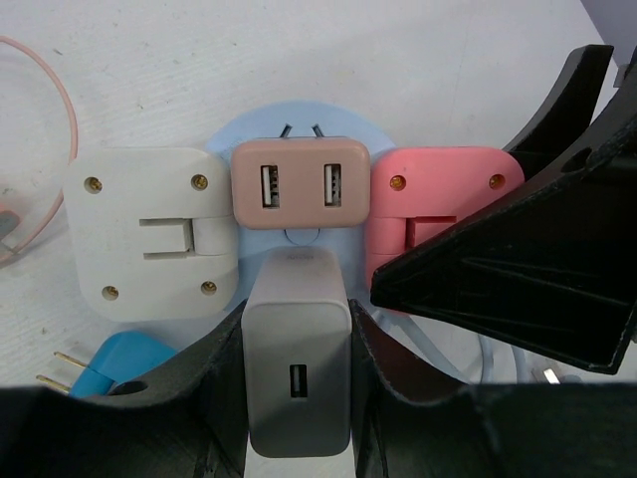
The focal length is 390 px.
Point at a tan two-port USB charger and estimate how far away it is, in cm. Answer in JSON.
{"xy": [299, 183], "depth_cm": 11.4}
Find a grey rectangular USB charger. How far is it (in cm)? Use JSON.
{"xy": [296, 300], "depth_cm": 10.9}
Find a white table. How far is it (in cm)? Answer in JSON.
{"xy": [299, 61], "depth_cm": 28.9}
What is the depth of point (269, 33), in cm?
28.5
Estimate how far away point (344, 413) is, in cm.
11.5
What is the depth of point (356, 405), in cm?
10.3
